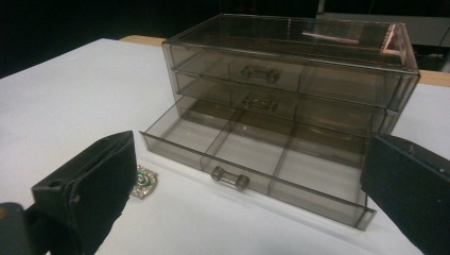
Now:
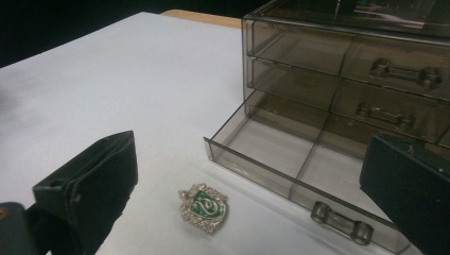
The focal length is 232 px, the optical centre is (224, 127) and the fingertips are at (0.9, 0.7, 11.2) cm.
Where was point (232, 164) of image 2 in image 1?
[165, 151]
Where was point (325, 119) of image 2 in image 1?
[233, 113]
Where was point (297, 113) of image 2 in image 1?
[214, 110]
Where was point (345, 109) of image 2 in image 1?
[239, 103]
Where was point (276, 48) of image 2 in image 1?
[197, 64]
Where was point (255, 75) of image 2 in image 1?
[181, 84]
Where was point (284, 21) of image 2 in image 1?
[195, 45]
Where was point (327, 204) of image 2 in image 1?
[222, 167]
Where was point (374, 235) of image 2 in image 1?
[250, 183]
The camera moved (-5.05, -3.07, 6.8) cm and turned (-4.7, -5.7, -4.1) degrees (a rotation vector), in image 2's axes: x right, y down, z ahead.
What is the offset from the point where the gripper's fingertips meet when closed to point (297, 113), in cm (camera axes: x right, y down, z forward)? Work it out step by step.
Match in image 1: (214, 110)
Lens distortion: small
With the camera's turn undone = (214, 110) rotated by (4.7, 5.7, 4.1) degrees = (239, 91)
Shift in x = 239 - 297 = -58 px
Pixels from centre = 239 - 224 = 15 px
Depth = (focal length × move right - pixels from centre × move ahead) / shift = (232 × (-5.05) - 15 × 6.8) / (-58) = (-1171.6 - 102) / (-58) = -1273.6 / (-58) = 22.0 cm
Right of the camera = (x - centre x) × depth / focal length = (297 - 224) × 22.0 / 232 = 6.9 cm
Down from the camera = (y - centre y) × depth / focal length = (113 - 127) × 22.0 / 232 = -1.3 cm
Offset = (right, down, depth) - fingertips = (6.9, -1.3, 22.0) - (0.9, 0.7, 11.2) = (6.0, -2.0, 10.8) cm
Between the fingers? no
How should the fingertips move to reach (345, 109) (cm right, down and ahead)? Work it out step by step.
Match in image 1: (239, 103)
Lens distortion: small
With the camera's turn undone = (239, 103) rotated by (4.7, 5.7, 4.1) degrees = (265, 85)
Shift in x = 265 - 345 = -80 px
Pixels from centre = 265 - 224 = 41 px
Depth = (focal length × move right - pixels from centre × move ahead) / shift = (232 × (-5.05) - 41 × 6.8) / (-80) = (-1171.6 - 278.8) / (-80) = -1450.4 / (-80) = 18.1 cm
Right of the camera = (x - centre x) × depth / focal length = (345 - 224) × 18.1 / 232 = 9.4 cm
Down from the camera = (y - centre y) × depth / focal length = (109 - 127) × 18.1 / 232 = -1.4 cm
Offset = (right, down, depth) - fingertips = (9.4, -1.4, 18.1) - (0.9, 0.7, 11.2) = (8.5, -2.1, 6.9) cm
Between the fingers? no
